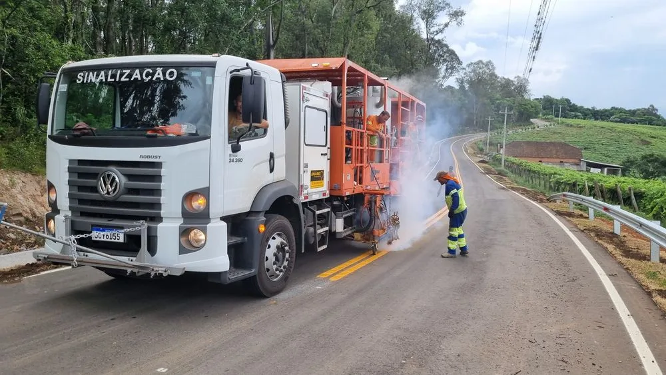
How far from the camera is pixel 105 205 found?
495 centimetres

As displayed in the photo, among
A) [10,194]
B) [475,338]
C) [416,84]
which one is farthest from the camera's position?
[416,84]

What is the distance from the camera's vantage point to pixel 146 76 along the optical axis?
5082 millimetres

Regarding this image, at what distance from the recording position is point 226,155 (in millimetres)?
4973

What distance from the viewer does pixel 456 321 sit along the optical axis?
5254 mm

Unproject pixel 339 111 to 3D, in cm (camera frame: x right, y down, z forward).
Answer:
(11, -124, 782)

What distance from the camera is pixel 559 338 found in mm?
4852

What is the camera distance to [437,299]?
20.0ft

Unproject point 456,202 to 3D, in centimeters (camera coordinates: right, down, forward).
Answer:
(230, 28, 893)

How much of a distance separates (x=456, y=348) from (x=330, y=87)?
463 centimetres

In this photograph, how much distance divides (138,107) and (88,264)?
169 cm

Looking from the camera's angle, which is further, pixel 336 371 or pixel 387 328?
pixel 387 328

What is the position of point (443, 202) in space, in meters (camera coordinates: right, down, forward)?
(4.50, 0.62, 19.48)

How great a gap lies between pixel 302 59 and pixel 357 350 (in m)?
5.46

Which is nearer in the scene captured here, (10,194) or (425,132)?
(10,194)

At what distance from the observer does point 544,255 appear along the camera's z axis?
30.3ft

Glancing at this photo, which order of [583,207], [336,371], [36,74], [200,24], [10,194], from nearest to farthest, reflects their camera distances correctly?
[336,371], [10,194], [36,74], [200,24], [583,207]

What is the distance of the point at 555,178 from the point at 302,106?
30.3m

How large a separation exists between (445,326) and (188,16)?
49.3ft

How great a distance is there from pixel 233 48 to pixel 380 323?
1551 centimetres

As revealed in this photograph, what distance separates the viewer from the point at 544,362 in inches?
168

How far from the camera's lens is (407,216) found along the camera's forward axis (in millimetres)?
12672

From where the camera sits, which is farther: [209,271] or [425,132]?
[425,132]
